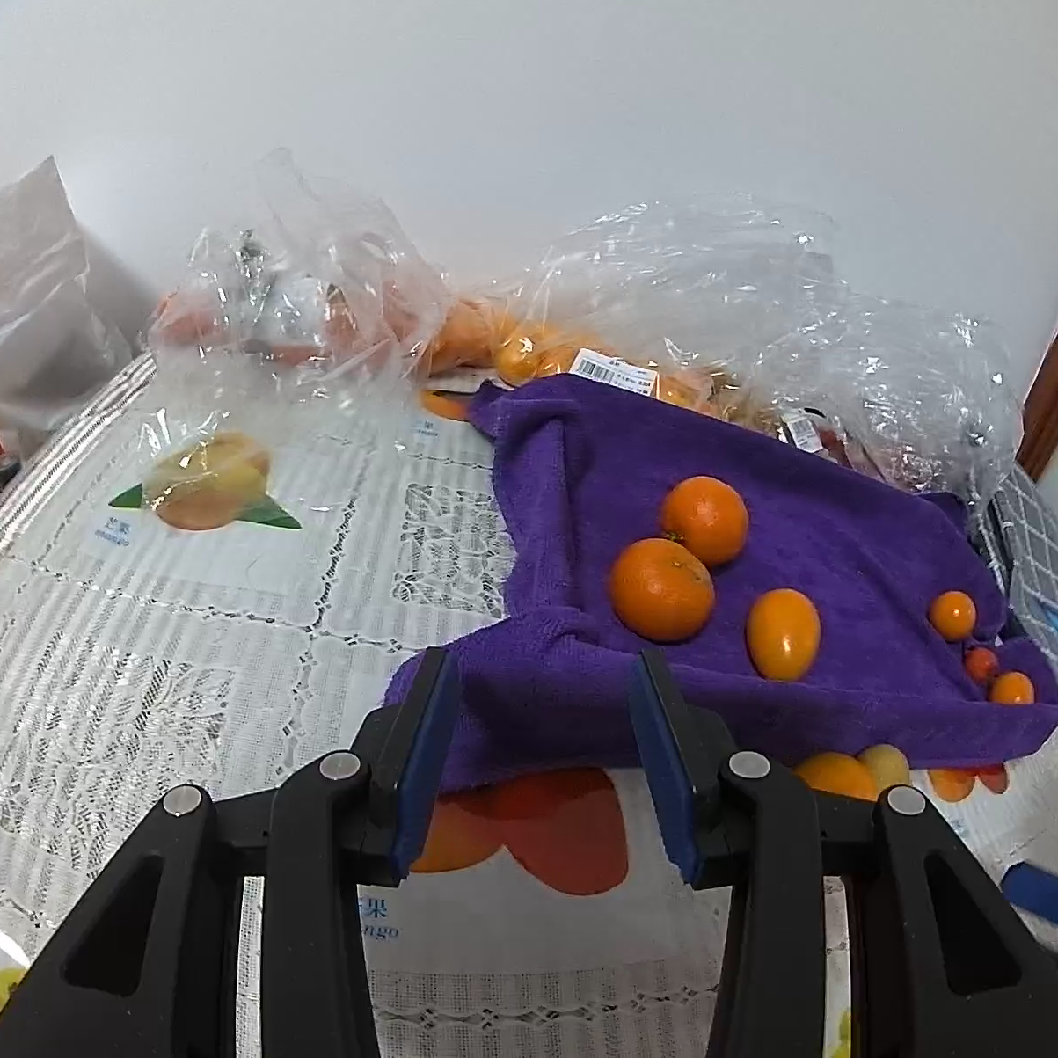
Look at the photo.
The real width of the orange at (662, 587) is roughly 42 millimeters.
From the camera's viewpoint, the closer of the orange at (662, 587) and the tabletop at (139, 671) is the tabletop.
In this image, the depth of the bags at (737, 284) is roughly 391 millimeters.
